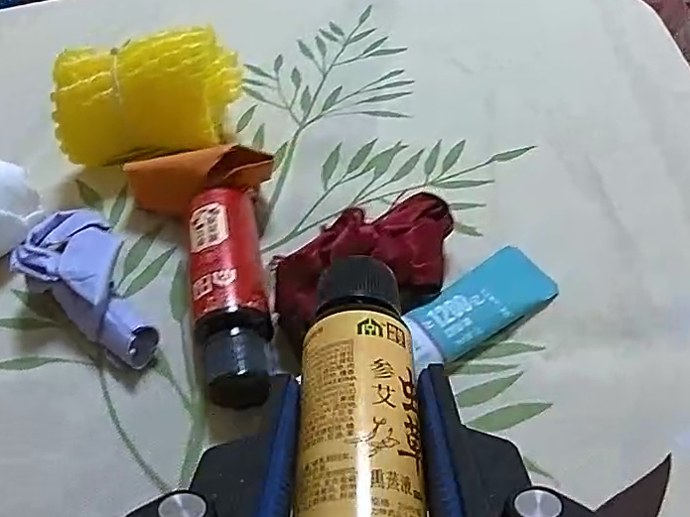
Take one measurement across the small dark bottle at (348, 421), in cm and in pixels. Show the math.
Physical size ≈ 2.1 cm
Edge pixels: (300, 421), (418, 421)
Size in the image = 418 - 300 = 118 px
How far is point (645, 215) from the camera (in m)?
0.209
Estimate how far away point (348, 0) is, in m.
0.337
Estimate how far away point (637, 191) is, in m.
0.218
